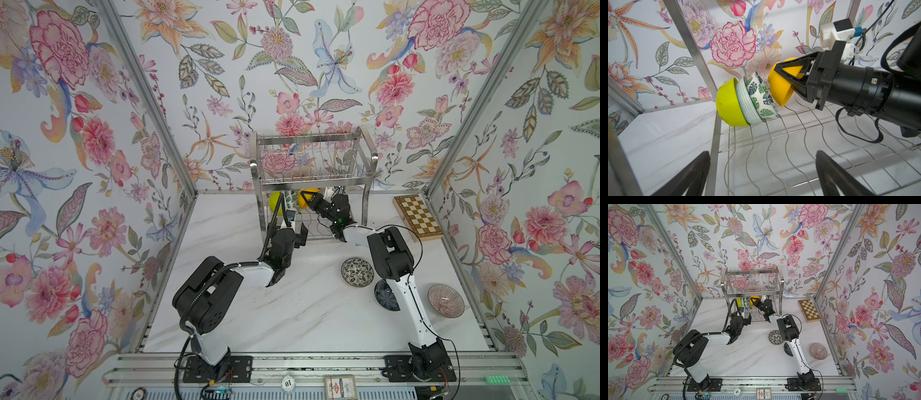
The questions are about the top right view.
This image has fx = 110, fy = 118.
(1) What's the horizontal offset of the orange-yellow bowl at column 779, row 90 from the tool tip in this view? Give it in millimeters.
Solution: 35 mm to the right.
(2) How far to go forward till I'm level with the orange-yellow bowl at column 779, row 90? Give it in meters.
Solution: 0.141 m.
